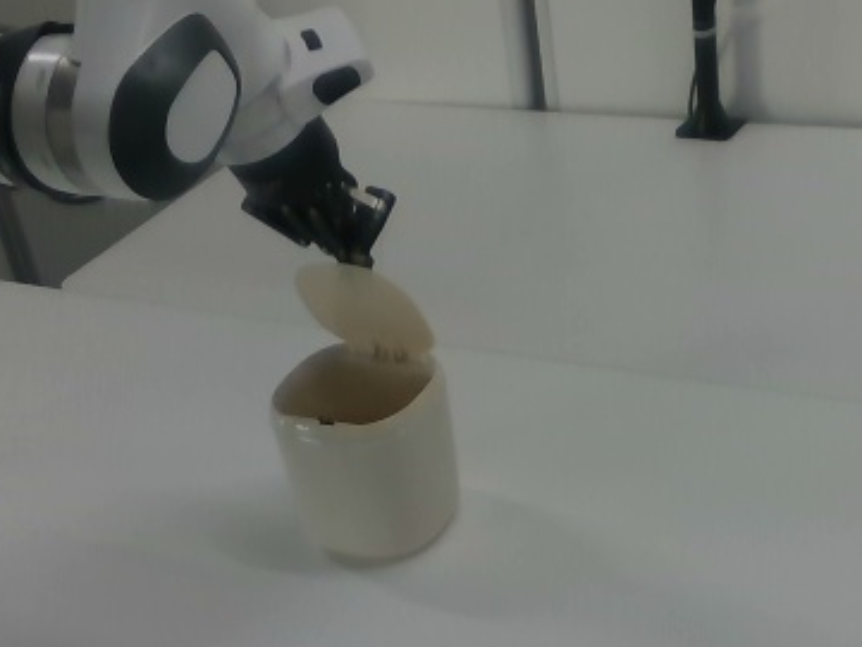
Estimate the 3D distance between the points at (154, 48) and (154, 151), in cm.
6.0
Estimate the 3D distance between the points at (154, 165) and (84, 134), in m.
0.042
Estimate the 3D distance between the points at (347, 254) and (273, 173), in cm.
13.1
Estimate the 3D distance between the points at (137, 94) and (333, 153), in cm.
21.0
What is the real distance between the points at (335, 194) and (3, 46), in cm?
24.9
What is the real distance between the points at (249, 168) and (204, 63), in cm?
13.9
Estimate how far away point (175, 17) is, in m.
0.861
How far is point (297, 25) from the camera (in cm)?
98.3
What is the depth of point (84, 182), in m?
0.874
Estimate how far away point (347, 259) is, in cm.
112.5
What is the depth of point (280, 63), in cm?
94.7
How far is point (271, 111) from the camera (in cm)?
95.3
